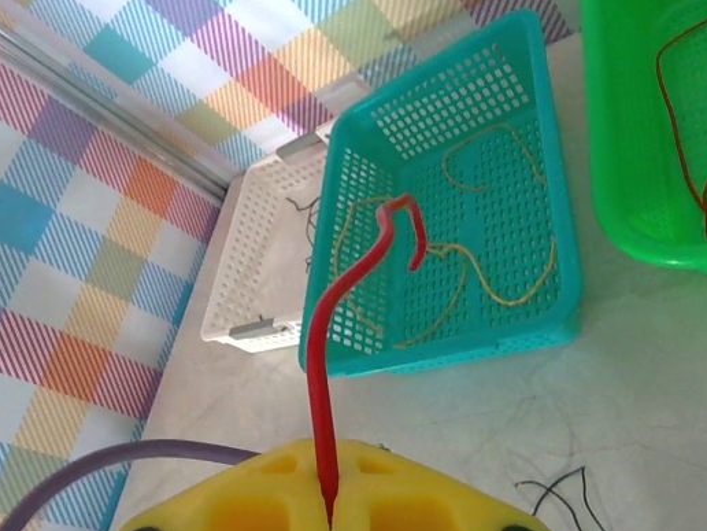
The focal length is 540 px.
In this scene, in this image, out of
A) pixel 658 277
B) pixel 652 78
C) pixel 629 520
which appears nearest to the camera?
pixel 629 520

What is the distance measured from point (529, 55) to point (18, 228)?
744 millimetres

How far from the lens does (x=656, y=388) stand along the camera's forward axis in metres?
0.404

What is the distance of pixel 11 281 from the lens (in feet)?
2.522

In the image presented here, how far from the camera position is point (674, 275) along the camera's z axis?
433 millimetres

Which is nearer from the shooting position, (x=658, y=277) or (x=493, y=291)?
(x=658, y=277)

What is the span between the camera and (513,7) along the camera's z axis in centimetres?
63.6

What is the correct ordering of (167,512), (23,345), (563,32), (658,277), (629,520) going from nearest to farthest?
(167,512)
(629,520)
(658,277)
(563,32)
(23,345)

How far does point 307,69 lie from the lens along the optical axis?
774 millimetres

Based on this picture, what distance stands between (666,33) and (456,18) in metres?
0.231

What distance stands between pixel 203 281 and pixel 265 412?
0.340m

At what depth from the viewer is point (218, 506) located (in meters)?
0.070

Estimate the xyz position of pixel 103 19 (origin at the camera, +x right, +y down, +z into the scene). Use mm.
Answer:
(-362, -355, 753)

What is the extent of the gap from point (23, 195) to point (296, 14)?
0.501 m

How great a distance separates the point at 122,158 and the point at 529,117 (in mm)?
697

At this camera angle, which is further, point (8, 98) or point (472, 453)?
point (8, 98)

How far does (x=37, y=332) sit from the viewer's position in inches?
30.93

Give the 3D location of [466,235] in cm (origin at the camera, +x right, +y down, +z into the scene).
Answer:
(12.0, -3.2, 58.2)

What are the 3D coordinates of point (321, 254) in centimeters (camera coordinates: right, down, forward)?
(-3.4, -1.1, 56.7)

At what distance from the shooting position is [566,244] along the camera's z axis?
1.256 ft

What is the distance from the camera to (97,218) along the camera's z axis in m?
0.889

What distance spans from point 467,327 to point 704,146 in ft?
0.819

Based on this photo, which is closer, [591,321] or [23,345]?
[591,321]
